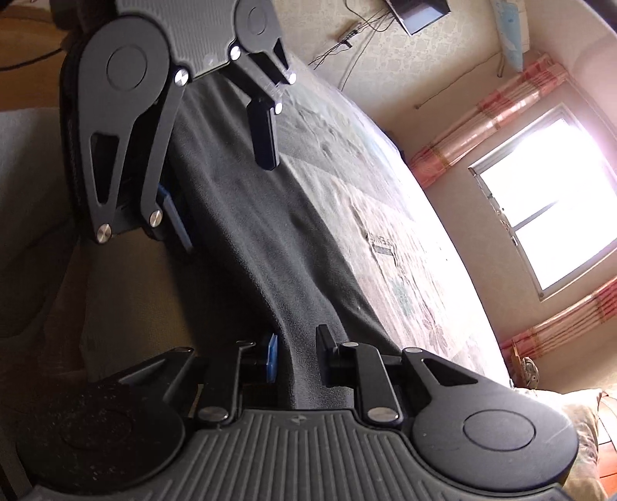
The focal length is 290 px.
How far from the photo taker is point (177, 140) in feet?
0.675

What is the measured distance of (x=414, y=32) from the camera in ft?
4.558

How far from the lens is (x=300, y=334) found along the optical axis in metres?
0.182

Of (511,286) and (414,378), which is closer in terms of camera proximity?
(414,378)

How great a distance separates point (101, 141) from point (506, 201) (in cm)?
294.5

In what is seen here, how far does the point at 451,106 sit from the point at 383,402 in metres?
3.048

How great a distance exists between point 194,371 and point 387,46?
2328 millimetres

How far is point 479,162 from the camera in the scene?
2243 millimetres

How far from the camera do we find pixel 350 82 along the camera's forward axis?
1867 mm

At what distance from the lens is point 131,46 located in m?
0.068

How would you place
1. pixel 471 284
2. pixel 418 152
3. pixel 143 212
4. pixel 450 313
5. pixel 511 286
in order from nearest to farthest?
pixel 143 212
pixel 450 313
pixel 471 284
pixel 511 286
pixel 418 152

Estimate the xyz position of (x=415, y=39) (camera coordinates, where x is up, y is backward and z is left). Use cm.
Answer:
(171.4, -154.6, -88.9)

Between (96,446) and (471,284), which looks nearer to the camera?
(96,446)

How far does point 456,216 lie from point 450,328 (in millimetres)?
2216

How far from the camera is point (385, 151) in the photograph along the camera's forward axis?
3.600ft

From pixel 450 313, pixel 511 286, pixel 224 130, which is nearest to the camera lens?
pixel 224 130

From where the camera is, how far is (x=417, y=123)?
2.421m

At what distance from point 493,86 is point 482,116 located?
48.2cm

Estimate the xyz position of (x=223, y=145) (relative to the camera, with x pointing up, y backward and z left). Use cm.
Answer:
(11.4, -25.2, 7.2)

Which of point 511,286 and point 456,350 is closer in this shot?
point 456,350

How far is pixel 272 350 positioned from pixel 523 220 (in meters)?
2.866

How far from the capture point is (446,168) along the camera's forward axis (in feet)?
7.672

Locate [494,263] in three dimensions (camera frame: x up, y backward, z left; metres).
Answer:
(0.017, -2.117, -1.735)
